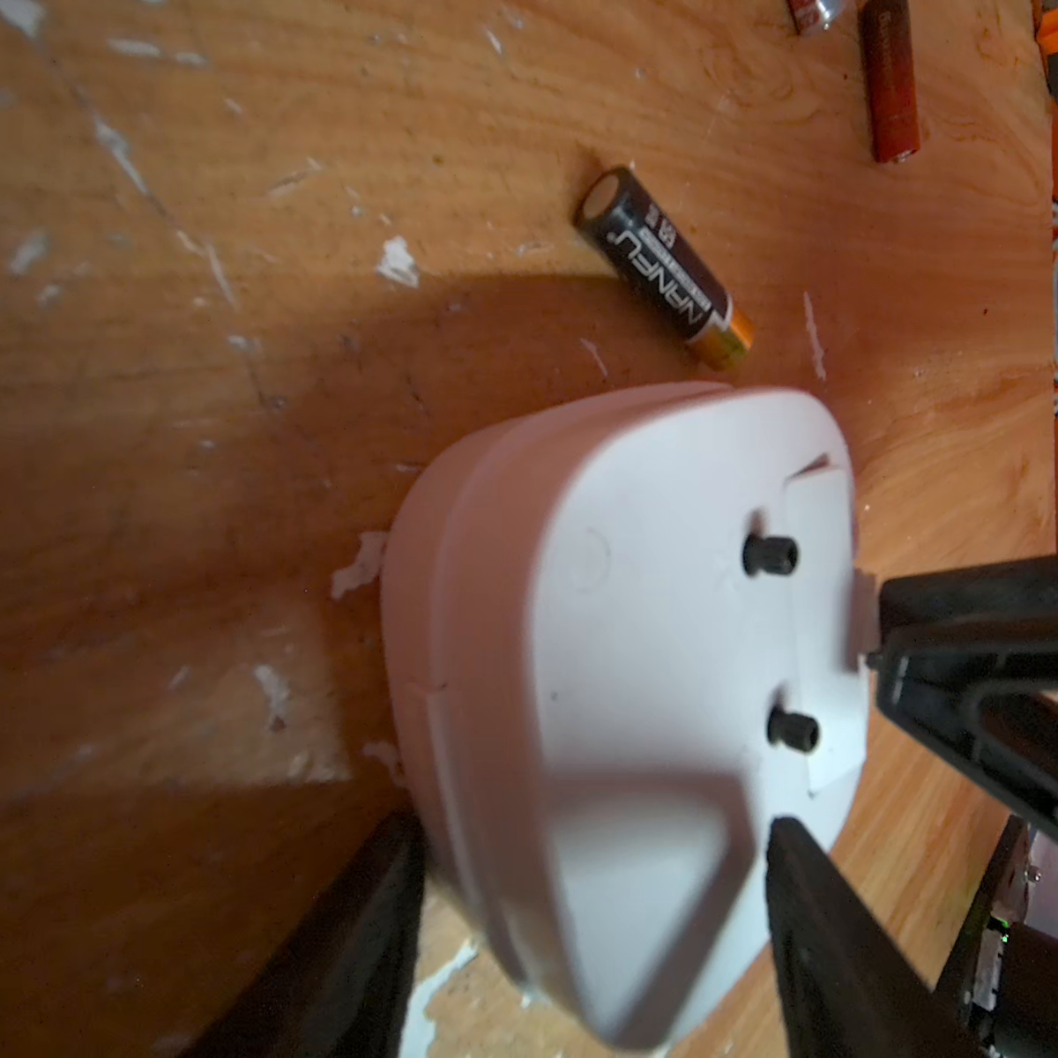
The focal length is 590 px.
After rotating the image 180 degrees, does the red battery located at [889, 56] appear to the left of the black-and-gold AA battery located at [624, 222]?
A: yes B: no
A
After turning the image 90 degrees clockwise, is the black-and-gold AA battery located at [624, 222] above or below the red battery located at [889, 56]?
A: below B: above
B
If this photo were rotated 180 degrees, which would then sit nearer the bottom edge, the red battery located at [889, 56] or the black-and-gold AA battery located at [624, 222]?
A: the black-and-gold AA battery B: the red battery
B
